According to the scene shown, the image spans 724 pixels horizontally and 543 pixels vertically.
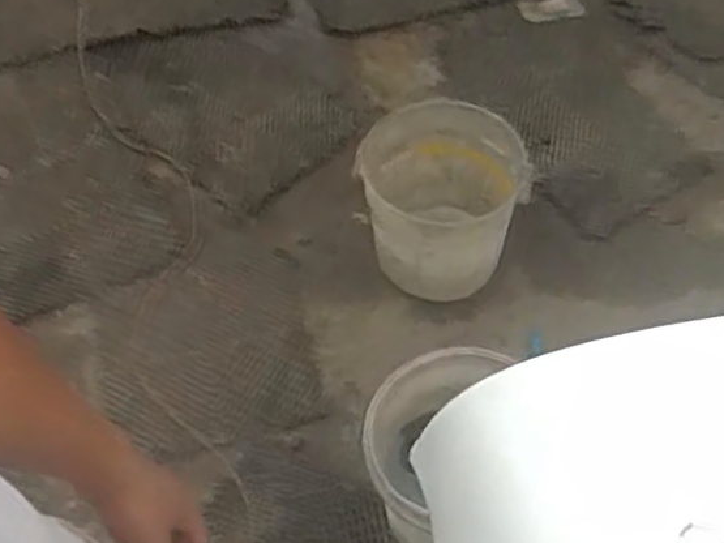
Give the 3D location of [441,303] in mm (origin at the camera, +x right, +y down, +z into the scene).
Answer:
(170, 66, 1708)

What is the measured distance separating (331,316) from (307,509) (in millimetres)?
398

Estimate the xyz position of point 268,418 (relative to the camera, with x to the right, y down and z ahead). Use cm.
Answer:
(-17.6, 28.2, 159.9)

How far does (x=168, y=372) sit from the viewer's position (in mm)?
1637

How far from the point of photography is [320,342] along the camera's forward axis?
1.675 metres

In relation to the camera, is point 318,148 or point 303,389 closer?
point 303,389

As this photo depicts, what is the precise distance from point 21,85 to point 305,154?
2.383ft

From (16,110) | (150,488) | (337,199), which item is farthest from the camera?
(16,110)

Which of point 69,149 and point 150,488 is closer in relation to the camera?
point 150,488

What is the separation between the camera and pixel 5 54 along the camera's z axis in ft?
7.058

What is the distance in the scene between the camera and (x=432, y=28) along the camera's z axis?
210.1 centimetres

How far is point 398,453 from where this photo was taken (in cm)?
138.3

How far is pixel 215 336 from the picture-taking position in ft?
5.539

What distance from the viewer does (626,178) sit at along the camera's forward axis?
6.295 feet

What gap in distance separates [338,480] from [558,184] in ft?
2.795

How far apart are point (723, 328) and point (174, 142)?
162.0 centimetres

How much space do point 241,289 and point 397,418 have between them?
530 millimetres

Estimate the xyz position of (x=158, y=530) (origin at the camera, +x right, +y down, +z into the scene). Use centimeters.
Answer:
(-16.1, 20.7, 67.4)

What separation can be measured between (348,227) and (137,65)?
75.9 cm

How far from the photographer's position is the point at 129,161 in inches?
76.56

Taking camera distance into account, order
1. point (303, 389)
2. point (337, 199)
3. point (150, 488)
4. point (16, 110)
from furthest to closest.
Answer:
point (16, 110) > point (337, 199) > point (303, 389) > point (150, 488)

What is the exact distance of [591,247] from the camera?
1.813m

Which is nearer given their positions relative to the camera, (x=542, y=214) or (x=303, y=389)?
(x=303, y=389)
